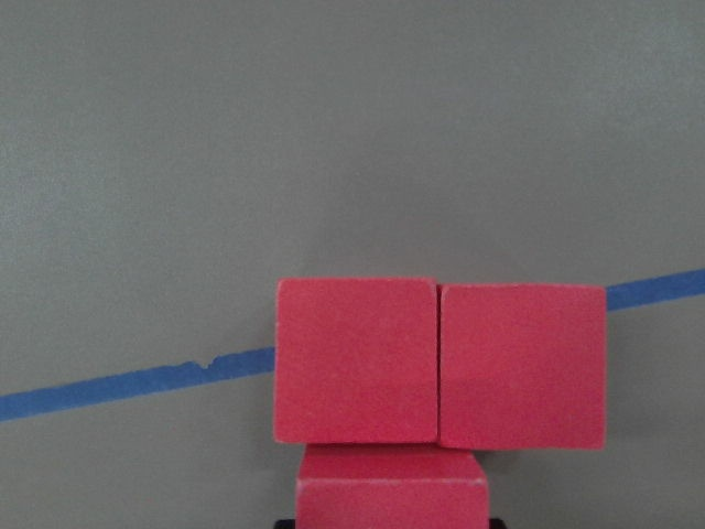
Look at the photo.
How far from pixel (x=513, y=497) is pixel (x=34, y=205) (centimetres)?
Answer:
22.5
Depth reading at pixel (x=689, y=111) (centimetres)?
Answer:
21.3
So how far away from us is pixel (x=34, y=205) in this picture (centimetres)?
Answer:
20.6
